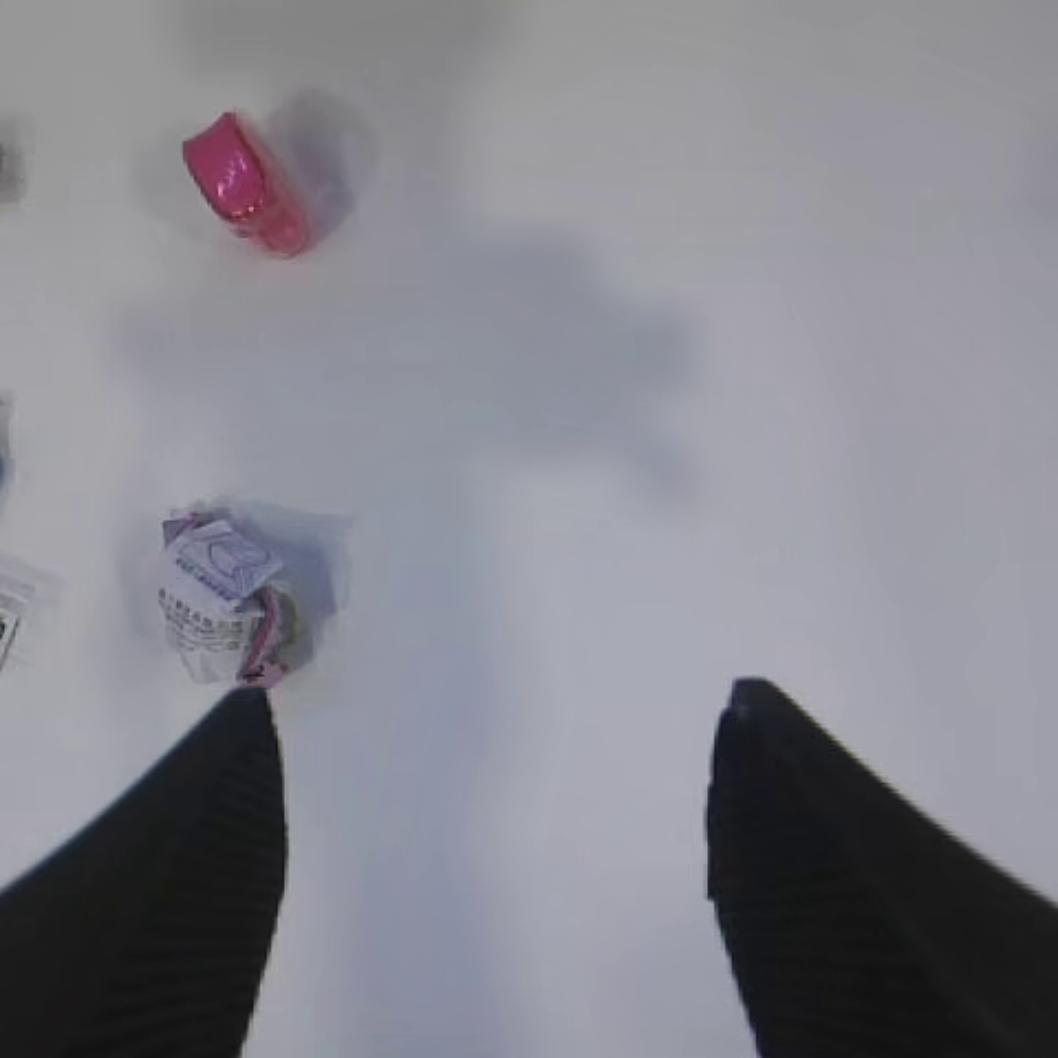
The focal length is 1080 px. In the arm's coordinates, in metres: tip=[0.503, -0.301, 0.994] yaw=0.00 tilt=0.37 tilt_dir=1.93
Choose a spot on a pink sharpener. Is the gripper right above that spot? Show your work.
Pink sharpener: at (232, 164)
Where the gripper would land: (565, 513)
Offset right in the picture ≈ -0.090 m
Offset up in the picture ≈ 0.099 m
Picture right, in the arm's axes = (cos(yaw), sin(yaw)) = (cos(0.00), sin(0.00)) = (1.000, 0.000)
Picture up, in the arm's axes = (-sin(yaw), cos(yaw)) = (0.000, 1.000)
Move = offset right · picture right + offset up · picture up = -0.090 · (1.000, 0.000) + 0.099 · (0.000, 1.000) = (-0.090, 0.099) m
New position = tip + move = (0.503, -0.301) + (-0.090, 0.099) = (0.413, -0.202) m
Length of the move = √((-0.090)² + 0.099²) = 0.134 m
Lined up (within 0.02 m)? 0.134 ≥ 0.02, so no
